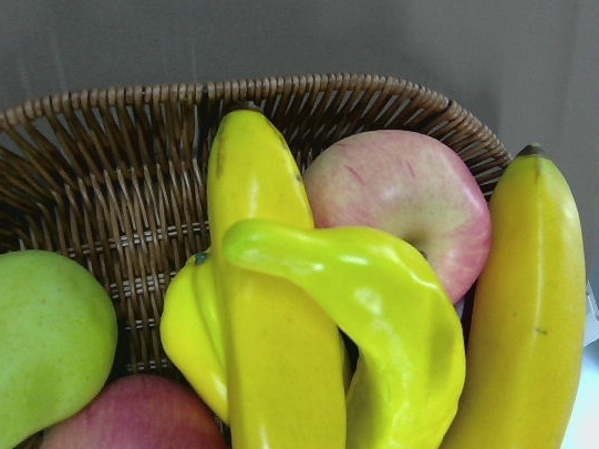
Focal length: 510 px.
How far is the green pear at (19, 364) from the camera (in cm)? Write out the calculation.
Real span ~ 6.8 cm
Edges: (19, 252), (19, 442)
Span in pixels = 442 - 252 = 190 px
Depth = focal length * real span / span in pixels = 510 * 6.8 / 190 = 18.3 cm
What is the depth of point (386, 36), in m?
0.25
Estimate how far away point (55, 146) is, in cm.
20.9
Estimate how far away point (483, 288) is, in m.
0.21
